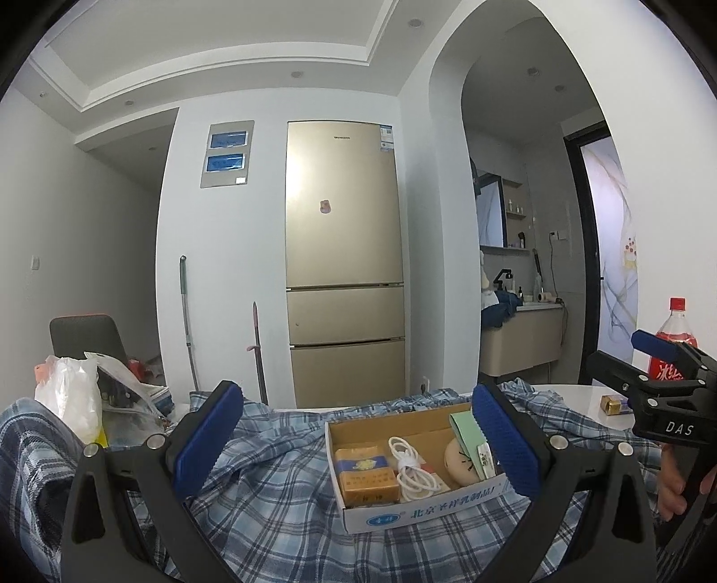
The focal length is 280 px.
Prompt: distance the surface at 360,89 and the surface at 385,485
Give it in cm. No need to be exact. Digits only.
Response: 226

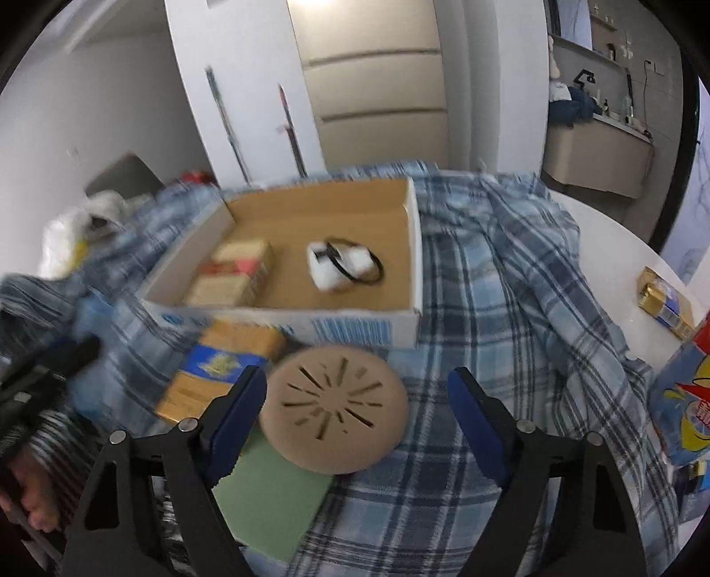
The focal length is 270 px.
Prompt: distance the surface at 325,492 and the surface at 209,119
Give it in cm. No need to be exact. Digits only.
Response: 193

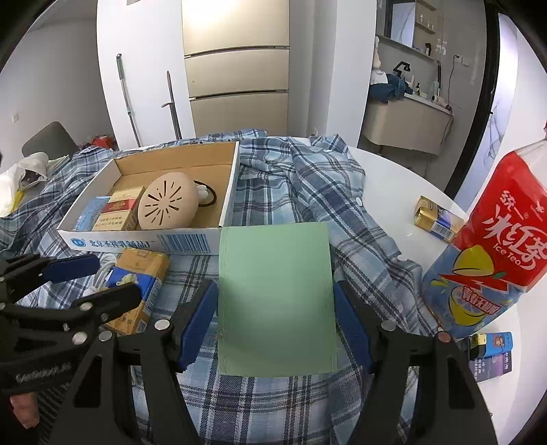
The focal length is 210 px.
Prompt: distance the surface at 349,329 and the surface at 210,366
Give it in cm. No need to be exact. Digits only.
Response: 11

